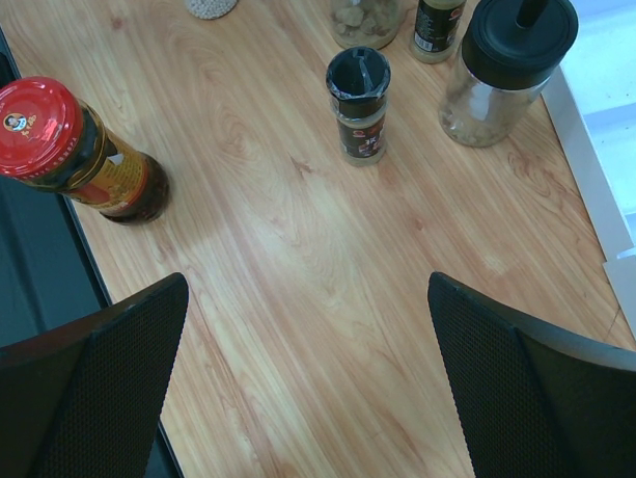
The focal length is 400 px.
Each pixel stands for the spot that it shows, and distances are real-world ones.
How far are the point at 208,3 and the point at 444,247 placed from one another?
0.32 metres

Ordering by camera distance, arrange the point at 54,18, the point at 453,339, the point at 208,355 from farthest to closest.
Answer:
1. the point at 54,18
2. the point at 208,355
3. the point at 453,339

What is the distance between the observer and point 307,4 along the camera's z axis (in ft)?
1.28

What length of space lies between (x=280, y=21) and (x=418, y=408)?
370mm

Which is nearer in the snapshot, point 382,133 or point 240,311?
point 382,133

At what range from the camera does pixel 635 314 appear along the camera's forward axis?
285 mm

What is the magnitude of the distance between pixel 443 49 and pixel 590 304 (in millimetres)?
239

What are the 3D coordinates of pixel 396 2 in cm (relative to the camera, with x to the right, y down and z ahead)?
(6.6, -19.8, 33.2)

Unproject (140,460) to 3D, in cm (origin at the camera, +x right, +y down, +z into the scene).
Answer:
(-5.0, 6.2, 11.1)

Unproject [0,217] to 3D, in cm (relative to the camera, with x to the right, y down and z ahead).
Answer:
(-30.2, -2.0, 37.2)

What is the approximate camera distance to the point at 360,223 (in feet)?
1.11

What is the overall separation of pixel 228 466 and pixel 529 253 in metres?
0.29

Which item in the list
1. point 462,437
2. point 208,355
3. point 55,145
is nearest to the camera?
point 55,145

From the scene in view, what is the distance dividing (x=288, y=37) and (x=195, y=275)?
0.24m

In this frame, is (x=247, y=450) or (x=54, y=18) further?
(x=54, y=18)

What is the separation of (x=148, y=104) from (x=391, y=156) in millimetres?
240

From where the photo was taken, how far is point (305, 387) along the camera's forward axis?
31.4 cm

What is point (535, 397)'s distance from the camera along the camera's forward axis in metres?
0.08

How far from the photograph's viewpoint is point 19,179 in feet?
0.78

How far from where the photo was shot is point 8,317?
349 mm

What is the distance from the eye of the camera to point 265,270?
338 mm

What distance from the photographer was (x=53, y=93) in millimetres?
238

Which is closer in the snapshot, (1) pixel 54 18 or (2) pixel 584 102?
(2) pixel 584 102
